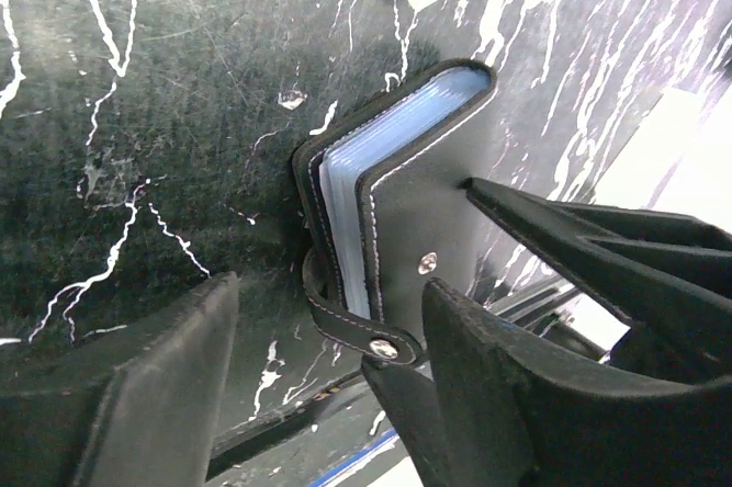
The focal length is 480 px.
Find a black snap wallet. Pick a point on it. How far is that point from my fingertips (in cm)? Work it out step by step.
Where the fingertips would meet: at (326, 285), depth: about 14.9 cm
Black snap wallet: at (382, 169), depth: about 13.0 cm
Ahead = object depth - fingertip depth = 13.0 - 14.9 = -1.9 cm
Right of the fingertips: about 1.6 cm
Down from the fingertips: about -3.4 cm
Total distance = sqrt(ahead^2 + right^2 + down^2) = sqrt((-1.9)^2 + 1.6^2 + (-3.4)^2) = 4.2 cm
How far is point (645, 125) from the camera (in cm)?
37.2
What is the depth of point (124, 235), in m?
0.118
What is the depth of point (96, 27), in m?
0.091
